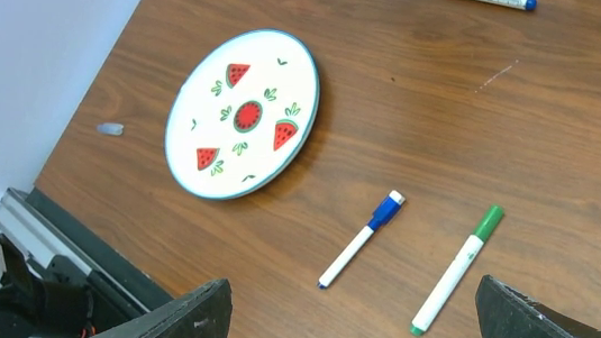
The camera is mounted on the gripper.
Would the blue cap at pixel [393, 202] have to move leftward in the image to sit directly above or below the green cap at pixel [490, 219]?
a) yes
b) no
b
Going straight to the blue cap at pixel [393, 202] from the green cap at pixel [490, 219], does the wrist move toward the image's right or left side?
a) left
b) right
a
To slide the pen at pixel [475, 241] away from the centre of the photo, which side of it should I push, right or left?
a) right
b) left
b
